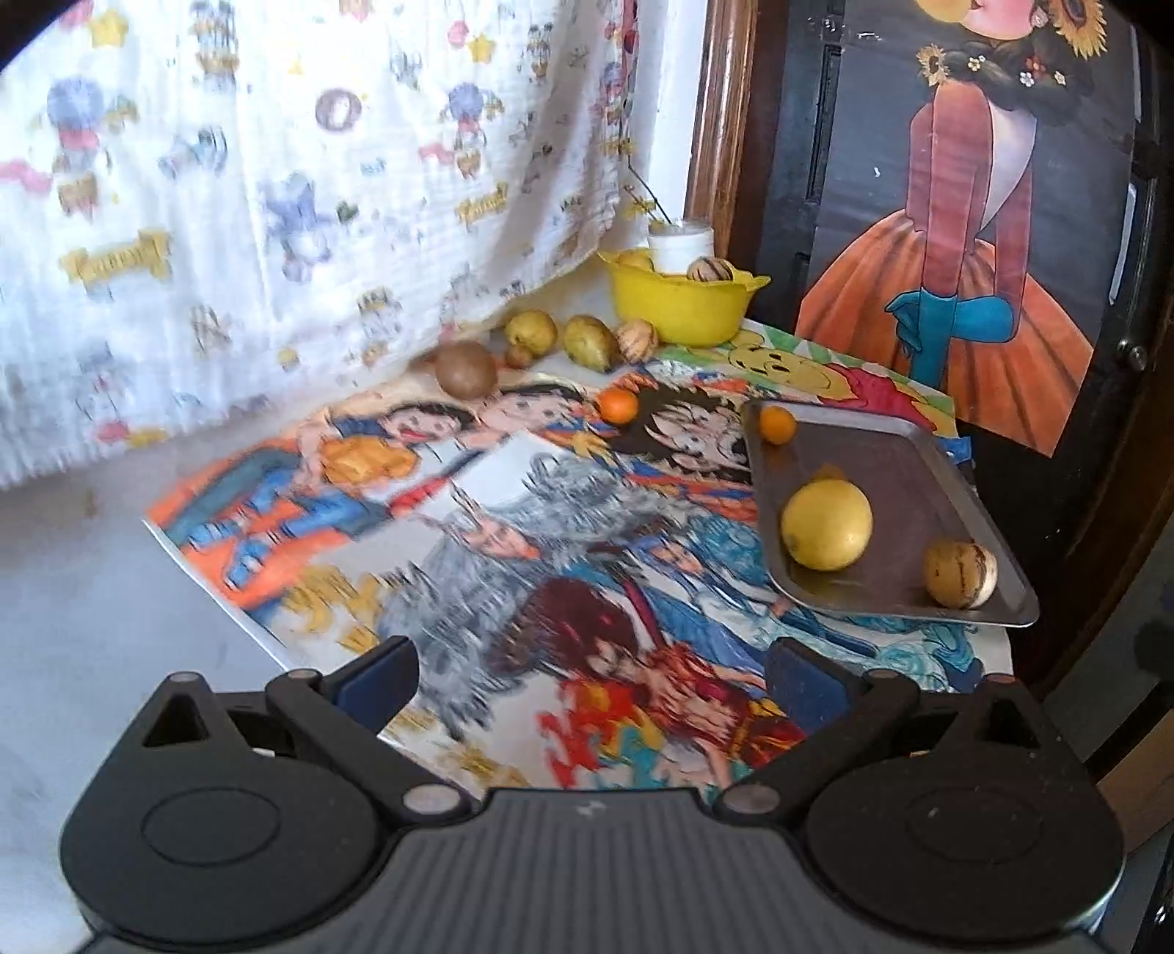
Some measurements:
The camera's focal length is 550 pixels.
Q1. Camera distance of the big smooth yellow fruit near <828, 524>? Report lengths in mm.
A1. Depth: 295 mm.

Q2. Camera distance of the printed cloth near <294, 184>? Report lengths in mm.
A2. Depth: 261 mm.

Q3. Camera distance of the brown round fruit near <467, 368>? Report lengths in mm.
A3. Depth: 451 mm.

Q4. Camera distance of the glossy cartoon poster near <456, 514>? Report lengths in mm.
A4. Depth: 328 mm.

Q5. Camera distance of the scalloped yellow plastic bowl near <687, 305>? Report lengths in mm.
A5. Depth: 597 mm.

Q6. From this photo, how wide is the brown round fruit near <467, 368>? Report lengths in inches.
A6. Maybe 2.1 in.

